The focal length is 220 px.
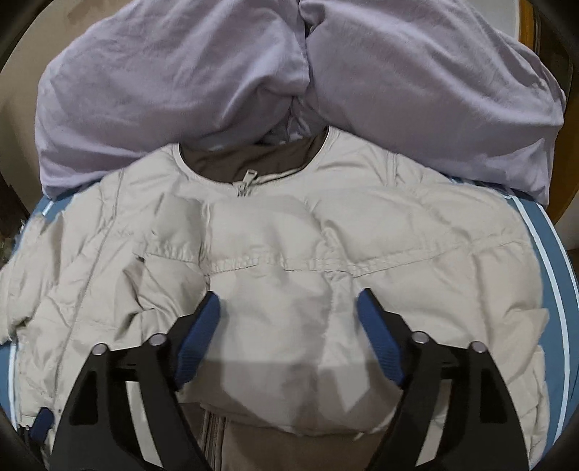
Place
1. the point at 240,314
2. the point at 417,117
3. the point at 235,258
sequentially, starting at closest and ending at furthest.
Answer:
the point at 240,314, the point at 235,258, the point at 417,117

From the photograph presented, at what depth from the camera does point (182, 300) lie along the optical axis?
0.118 m

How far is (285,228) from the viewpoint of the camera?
0.154 m

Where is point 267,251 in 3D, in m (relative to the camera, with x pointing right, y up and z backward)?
(-0.014, -0.011, -0.142)

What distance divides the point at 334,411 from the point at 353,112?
287 millimetres

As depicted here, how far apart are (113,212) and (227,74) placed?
21.5 cm

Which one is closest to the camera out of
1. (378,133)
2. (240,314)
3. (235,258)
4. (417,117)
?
(240,314)

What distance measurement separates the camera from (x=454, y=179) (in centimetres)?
25.2

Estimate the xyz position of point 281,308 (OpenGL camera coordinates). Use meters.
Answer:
(-0.004, -0.040, -0.118)

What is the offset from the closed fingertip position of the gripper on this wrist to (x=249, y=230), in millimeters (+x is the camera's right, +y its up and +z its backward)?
(-28, 40, -22)

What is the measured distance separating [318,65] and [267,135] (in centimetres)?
12.2

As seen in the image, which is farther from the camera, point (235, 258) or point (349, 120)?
point (349, 120)

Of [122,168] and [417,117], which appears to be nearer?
[417,117]

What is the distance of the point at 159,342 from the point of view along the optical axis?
0.067 meters

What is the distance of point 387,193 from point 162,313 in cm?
19.4

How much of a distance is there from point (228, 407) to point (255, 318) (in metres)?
0.053

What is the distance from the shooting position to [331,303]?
0.410 ft

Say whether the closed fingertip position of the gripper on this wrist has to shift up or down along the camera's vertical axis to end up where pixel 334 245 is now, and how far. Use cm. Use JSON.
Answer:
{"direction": "up", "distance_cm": 3.0}

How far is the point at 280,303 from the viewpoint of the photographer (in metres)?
0.120

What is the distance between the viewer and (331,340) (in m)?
0.111

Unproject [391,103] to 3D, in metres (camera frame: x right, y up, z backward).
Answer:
(0.119, 0.153, -0.206)

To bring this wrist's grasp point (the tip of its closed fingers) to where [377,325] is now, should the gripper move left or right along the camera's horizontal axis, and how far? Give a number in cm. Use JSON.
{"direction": "right", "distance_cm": 3.8}

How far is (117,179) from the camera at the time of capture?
232 mm

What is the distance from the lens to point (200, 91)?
219mm

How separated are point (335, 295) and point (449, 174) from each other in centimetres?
26.9

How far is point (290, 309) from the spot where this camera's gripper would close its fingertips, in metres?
0.012
